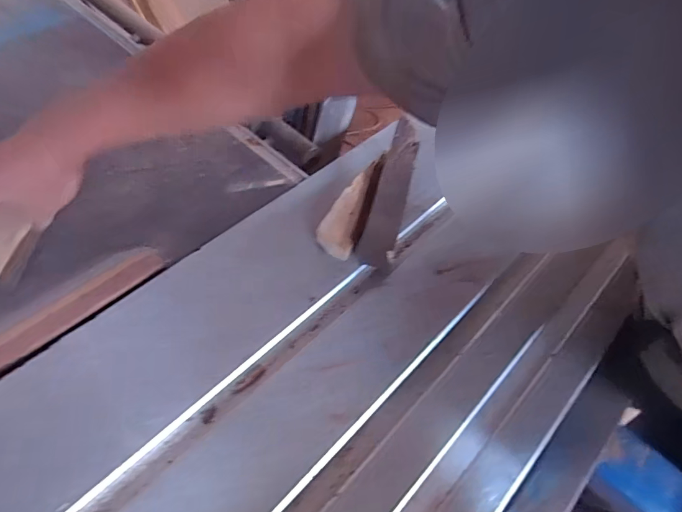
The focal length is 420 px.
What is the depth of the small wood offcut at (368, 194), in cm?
49.8
